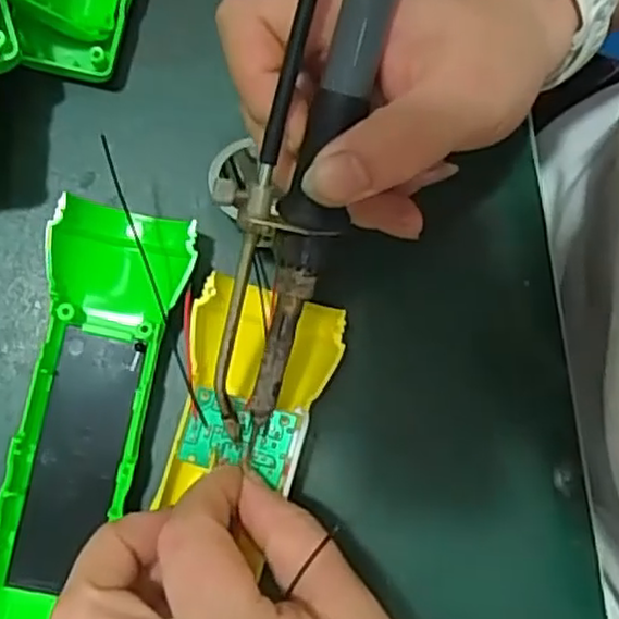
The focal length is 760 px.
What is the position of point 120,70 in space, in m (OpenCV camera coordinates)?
(-0.075, -0.095, 0.288)

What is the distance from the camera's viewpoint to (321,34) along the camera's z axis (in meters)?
0.216

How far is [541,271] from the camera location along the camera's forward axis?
0.303 metres

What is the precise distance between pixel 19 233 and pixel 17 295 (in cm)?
2.4

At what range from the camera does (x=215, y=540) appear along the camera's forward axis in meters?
0.210

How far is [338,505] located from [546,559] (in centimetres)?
7.7

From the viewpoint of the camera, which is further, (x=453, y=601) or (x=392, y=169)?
(x=453, y=601)

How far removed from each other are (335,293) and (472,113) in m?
0.096

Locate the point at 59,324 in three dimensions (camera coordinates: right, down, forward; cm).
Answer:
(-8.9, 0.5, 26.5)

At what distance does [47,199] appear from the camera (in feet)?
0.942

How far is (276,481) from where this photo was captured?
26.4 cm

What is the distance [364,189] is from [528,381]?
0.407 ft

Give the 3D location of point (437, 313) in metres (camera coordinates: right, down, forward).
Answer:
(0.048, 0.001, 0.296)

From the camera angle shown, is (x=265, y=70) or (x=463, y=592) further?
(x=463, y=592)

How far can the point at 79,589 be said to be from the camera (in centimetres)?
20.4

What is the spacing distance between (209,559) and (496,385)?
13.8 cm

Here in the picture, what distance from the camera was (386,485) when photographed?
28.6cm

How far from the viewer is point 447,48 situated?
22.3 cm

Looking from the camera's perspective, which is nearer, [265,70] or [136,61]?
[265,70]

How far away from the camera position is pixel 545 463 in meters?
0.297

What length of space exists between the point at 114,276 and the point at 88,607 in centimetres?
12.6
